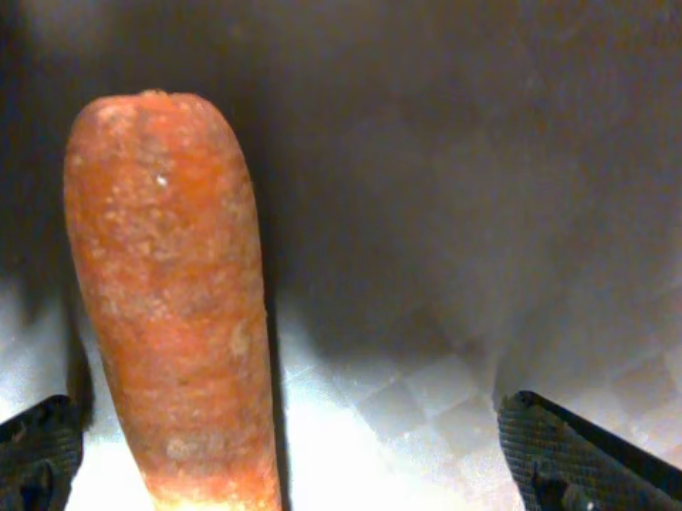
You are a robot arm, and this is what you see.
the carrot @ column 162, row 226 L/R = Left
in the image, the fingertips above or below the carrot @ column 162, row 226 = Below
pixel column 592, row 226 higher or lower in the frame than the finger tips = Higher
